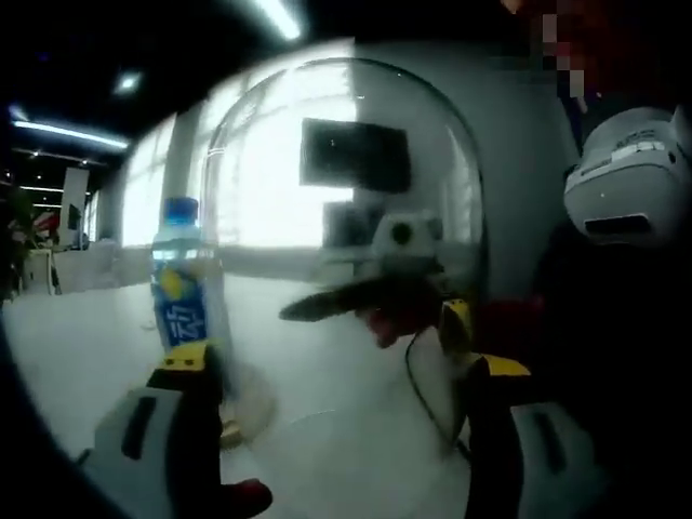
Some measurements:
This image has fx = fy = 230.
Tell me how far into the scene pixel x=201, y=119 sits, measured from the camera. Use m.
Answer:
1.99
How far from the camera would you say pixel x=225, y=87 is in m?
Answer:
1.89
How far is pixel x=231, y=429 from me, looking through this camera in m?
Answer:
0.14
Which is nearer to us in this shot, pixel x=172, y=174 or pixel x=184, y=229?
Answer:
pixel x=184, y=229
For this image, determine the depth of pixel x=231, y=77. Use m.
Answer:
1.87
Give me the range from the camera to pixel x=201, y=304. Use m.
Answer:
0.17
Find the distance between pixel x=201, y=304 and pixel x=172, y=174. Use m.
Answer:
3.06
